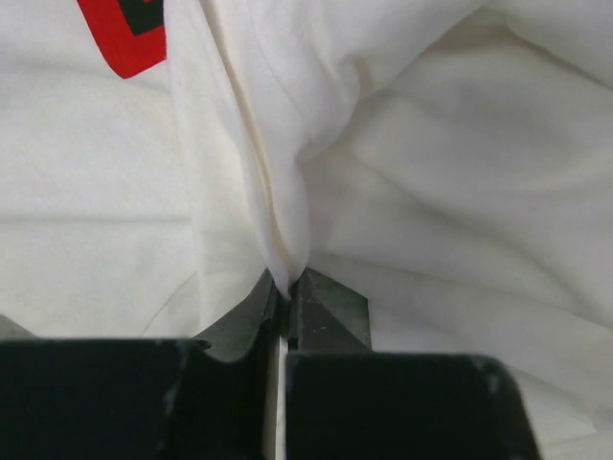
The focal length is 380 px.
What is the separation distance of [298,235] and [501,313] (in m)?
0.09

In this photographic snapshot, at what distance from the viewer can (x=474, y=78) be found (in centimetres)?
11.0

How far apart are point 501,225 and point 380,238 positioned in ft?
0.13

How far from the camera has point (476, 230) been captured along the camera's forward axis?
132mm

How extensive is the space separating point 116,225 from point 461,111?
137 millimetres

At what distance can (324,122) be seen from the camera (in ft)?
0.34

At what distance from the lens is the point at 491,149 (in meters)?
0.12

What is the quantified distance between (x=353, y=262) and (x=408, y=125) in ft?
0.19

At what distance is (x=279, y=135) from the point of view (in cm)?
10.7

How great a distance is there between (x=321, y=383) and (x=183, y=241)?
0.14m

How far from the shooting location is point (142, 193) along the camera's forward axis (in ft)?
0.47

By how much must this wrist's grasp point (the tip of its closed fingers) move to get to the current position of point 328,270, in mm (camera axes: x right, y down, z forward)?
(15, -2, 4)

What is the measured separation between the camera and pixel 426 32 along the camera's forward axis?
0.300ft

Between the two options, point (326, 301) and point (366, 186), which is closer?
point (366, 186)

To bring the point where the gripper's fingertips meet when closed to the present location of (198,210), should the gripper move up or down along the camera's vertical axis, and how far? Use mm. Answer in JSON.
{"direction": "up", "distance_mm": 26}

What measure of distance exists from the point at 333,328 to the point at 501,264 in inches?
3.20

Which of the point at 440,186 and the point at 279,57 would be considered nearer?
the point at 279,57

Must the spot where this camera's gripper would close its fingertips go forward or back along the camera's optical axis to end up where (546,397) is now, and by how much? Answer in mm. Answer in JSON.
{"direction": "forward", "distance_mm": 21}

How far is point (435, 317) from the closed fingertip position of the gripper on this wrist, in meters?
0.06

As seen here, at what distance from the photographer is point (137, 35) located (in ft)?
0.35

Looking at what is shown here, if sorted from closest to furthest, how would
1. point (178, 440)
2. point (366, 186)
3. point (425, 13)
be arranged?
point (178, 440) < point (425, 13) < point (366, 186)

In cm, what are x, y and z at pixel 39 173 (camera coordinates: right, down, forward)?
(-10.3, -2.3, 14.4)

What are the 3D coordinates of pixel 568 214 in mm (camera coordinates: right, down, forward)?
(85, -6, 119)

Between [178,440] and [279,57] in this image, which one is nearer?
[178,440]

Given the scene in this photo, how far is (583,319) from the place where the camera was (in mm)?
143

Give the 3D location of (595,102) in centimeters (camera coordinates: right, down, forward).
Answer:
(8.5, -3.8, 10.8)

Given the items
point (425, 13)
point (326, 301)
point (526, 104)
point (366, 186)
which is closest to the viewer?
point (425, 13)
